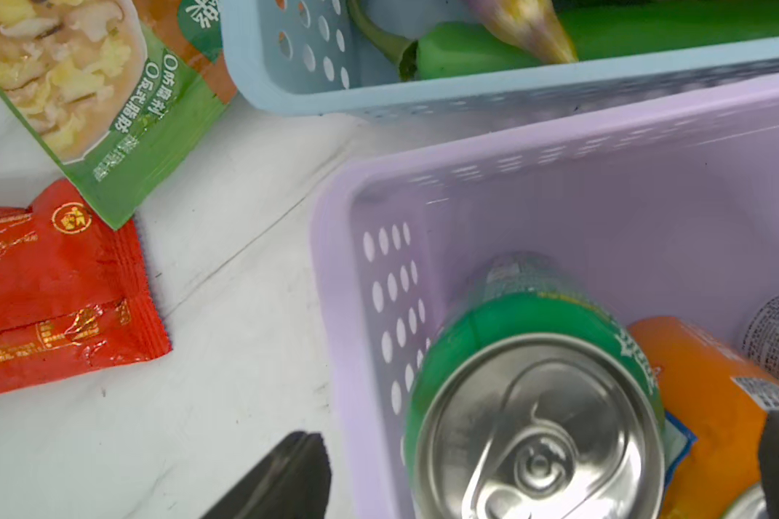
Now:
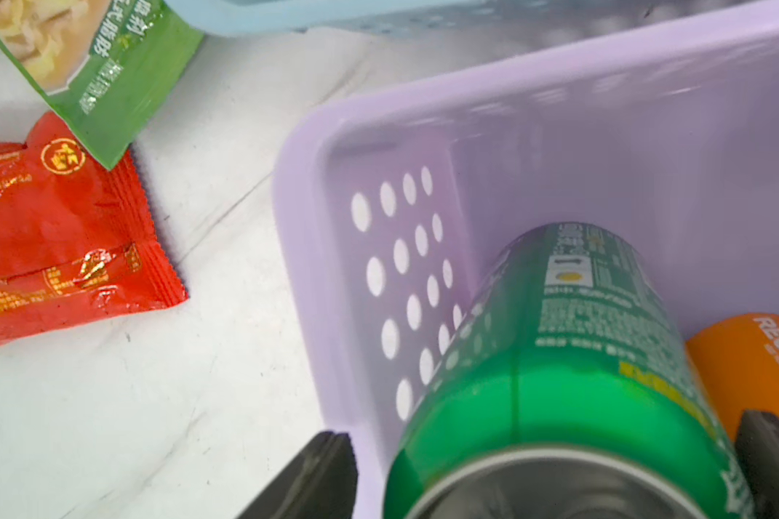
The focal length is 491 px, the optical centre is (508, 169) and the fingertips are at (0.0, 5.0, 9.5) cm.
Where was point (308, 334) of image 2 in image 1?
[333, 340]
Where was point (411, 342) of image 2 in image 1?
[399, 355]
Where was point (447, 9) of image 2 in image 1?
[435, 101]
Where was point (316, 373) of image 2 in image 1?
[335, 368]
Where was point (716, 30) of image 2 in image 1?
[625, 117]
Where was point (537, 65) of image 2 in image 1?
[502, 139]
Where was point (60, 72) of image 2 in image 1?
[78, 145]
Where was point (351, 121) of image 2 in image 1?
[373, 175]
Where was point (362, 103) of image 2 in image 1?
[381, 163]
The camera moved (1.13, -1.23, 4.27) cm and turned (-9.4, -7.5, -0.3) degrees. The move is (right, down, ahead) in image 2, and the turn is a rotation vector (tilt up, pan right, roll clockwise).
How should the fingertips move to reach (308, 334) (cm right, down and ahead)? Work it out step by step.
Same point in image 1: (333, 340)
Lens distortion: small
Corrected for the turn = (333, 340) rotated by (9.4, 7.5, 0.3) degrees = (408, 249)
Shift in x = 408 − 308 = 100 px
Pixels from centre = 408 − 508 = -100 px
Depth = (focal length × move right − pixels from centre × move ahead) ÷ shift = (491 × 1.13 − (-100) × 4.27) ÷ 100 = (554.83 − (-427)) ÷ 100 = 981.83 ÷ 100 = 9.8 cm
Right of the camera ≈ -4.0 cm
Down from the camera ≈ 3.1 cm
Offset = (right, down, depth) − fingertips = (-4.0, 3.1, 9.8) − (0.0, 5.0, 9.5) = (-4.0, -1.9, 0.3) cm
Between the fingers? maybe
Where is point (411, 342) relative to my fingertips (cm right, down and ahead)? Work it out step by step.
Same point in image 1: (399, 355)
Lens distortion: small
Corrected for the turn = (399, 355) rotated by (9.4, 7.5, 0.3) degrees = (468, 264)
Shift in y = 264 − 342 = -78 px
Pixels from centre = 264 − 169 = 95 px
Depth = (focal length × move down − pixels from centre × move ahead) ÷ shift = (491 × (-1.23) − 95 × 4.27) ÷ (-78) = (-603.93 − 405.65) ÷ (-78) = -1009.58 ÷ (-78) = 12.9 cm
Right of the camera ≈ -2.6 cm
Down from the camera ≈ 4.3 cm
Offset = (right, down, depth) − fingertips = (-2.6, 4.3, 12.9) − (0.0, 5.0, 9.5) = (-2.6, -0.7, 3.4) cm
Between the fingers? no
